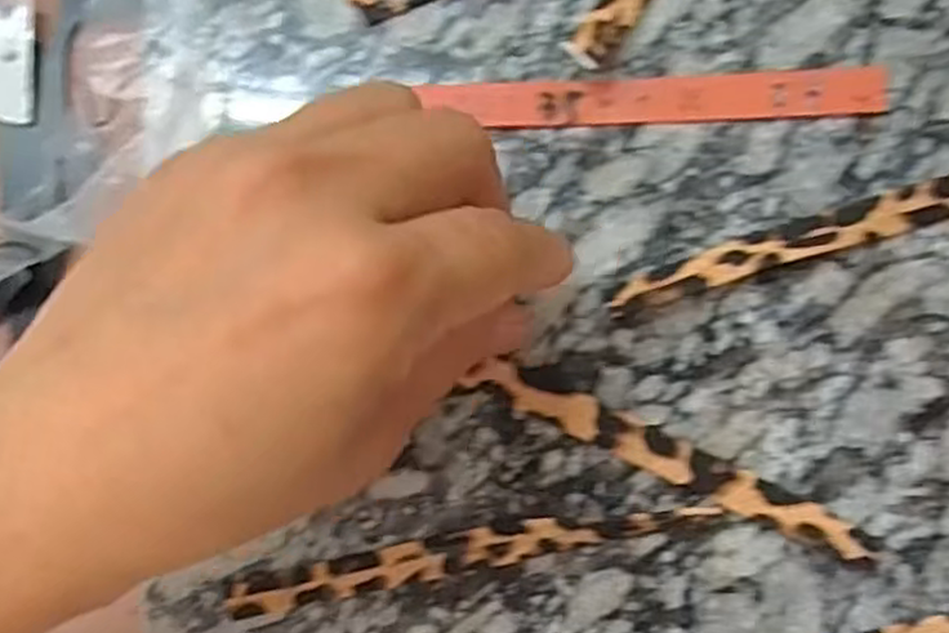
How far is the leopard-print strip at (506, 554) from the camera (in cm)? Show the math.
Endpoints: (226, 610), (705, 503)
Actual span: about 13.2 cm
Span in the image = sqrt((705 - 226)^2 + (610 - 503)^2) = 491 px
Focal length: about 820 px
Distance = focal length * actual span / span in the image = 820 * 13.2 / 491 = 22.0 cm
